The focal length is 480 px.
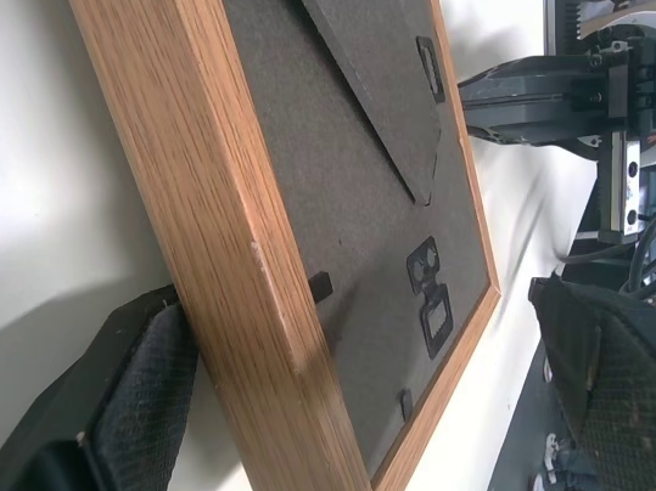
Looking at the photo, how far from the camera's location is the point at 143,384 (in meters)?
0.068

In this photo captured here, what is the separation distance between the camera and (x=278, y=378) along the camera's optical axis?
0.078 m

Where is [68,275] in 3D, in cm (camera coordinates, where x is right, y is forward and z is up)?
(-4.6, 8.4, -0.5)

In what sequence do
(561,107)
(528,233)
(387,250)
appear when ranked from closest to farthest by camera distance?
(387,250), (561,107), (528,233)

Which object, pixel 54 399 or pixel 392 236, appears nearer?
pixel 54 399

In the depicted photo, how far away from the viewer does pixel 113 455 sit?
2.39 inches

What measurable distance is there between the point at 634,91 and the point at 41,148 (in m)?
0.198

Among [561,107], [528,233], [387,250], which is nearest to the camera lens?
[387,250]

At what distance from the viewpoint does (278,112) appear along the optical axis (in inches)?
3.37

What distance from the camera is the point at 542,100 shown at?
0.600ft

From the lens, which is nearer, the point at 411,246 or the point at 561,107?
the point at 411,246

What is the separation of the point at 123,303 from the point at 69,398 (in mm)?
33

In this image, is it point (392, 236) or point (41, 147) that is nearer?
point (41, 147)

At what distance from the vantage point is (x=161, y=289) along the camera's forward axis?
8.3cm

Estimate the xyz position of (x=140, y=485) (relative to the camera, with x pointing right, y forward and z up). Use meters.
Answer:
(-0.026, 0.067, -0.034)

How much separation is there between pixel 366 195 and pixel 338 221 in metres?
0.015

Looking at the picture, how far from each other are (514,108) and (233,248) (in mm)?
149

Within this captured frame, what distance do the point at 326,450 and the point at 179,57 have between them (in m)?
0.066

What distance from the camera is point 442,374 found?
0.457ft

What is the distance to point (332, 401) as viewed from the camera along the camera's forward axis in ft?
0.274

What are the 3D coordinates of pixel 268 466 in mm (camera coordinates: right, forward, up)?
(-11, 84, -39)

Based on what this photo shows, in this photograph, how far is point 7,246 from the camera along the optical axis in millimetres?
77

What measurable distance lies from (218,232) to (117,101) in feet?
0.085
